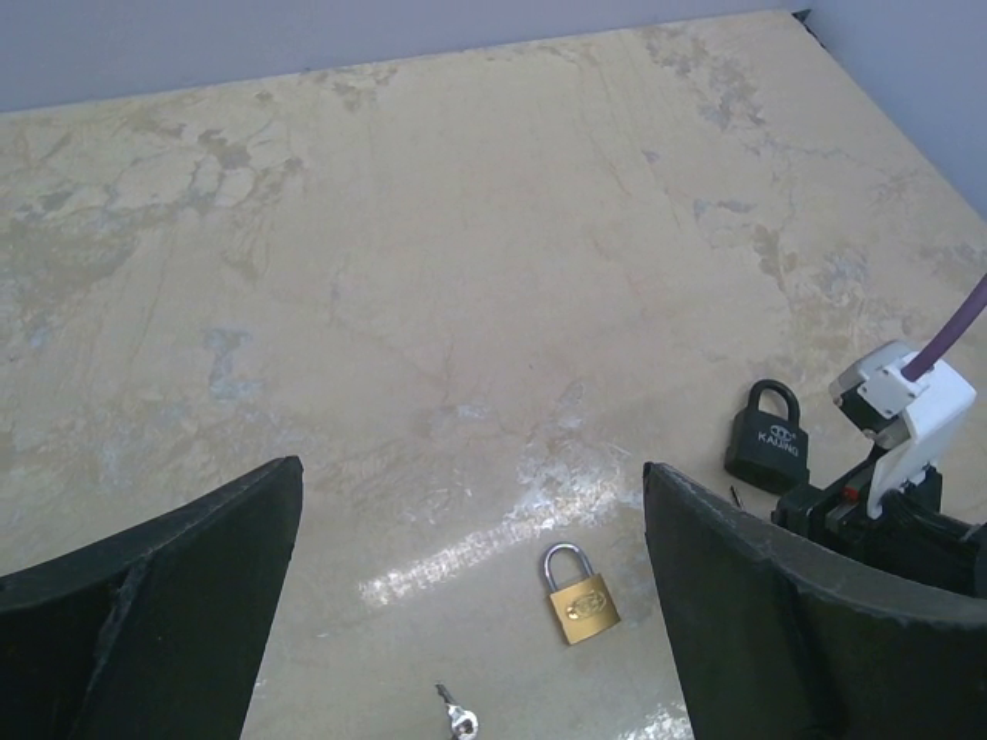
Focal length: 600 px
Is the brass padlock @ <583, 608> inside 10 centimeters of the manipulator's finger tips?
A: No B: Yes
A
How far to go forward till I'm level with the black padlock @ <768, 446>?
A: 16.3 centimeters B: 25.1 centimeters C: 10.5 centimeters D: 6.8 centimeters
A
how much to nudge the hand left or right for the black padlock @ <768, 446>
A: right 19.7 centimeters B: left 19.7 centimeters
A
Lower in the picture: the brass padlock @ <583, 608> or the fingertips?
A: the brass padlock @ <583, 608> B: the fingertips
A
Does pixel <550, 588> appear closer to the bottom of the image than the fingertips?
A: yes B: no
A
